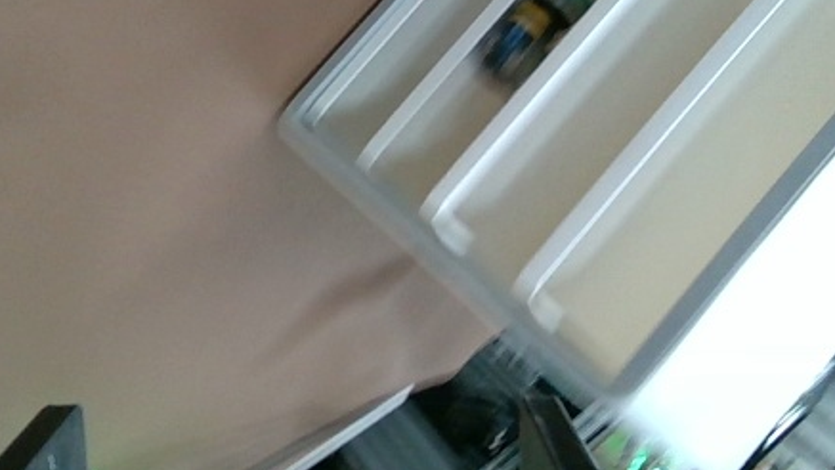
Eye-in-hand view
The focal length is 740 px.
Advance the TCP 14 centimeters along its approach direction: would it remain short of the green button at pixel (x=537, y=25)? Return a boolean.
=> true
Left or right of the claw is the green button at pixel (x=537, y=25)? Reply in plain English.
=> The lateral correction needed for the green button at pixel (x=537, y=25) is to the right.
